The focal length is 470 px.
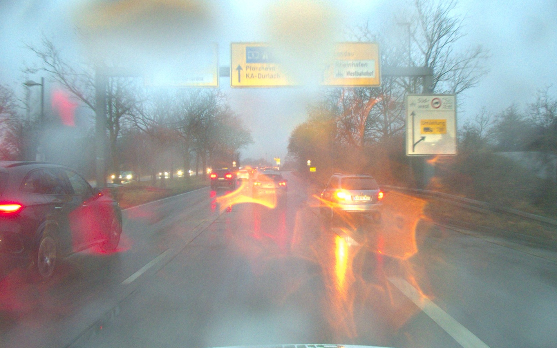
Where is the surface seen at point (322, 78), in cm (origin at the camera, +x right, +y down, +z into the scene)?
(180, -404, 2142)

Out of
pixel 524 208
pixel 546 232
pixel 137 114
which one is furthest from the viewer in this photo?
pixel 137 114

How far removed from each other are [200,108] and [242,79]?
229 centimetres

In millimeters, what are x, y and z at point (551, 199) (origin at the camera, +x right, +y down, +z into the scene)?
(6613, 657, 11537)

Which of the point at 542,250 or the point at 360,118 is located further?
the point at 360,118

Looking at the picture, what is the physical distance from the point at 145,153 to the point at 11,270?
1590 centimetres

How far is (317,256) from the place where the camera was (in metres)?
21.4

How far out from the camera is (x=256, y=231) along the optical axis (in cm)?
2152

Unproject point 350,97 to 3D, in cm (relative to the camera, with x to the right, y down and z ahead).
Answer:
(312, -324, 2159)

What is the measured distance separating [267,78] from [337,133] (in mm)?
4029

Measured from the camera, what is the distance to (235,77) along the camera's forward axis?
21266mm

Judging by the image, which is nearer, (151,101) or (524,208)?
(524,208)

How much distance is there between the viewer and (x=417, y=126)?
71.4 ft

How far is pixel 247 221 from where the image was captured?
21.6 m

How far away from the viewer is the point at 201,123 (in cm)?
2144

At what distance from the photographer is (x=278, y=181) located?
71.8 feet

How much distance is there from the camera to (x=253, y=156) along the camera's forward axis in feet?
70.9

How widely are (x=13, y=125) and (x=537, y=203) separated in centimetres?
2004

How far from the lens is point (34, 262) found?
6.05 metres

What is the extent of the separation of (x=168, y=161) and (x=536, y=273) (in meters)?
16.8

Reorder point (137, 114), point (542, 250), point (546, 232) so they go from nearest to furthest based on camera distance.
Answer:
point (542, 250) < point (546, 232) < point (137, 114)

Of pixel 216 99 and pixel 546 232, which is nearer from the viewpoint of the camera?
pixel 546 232

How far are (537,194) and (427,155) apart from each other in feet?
29.3
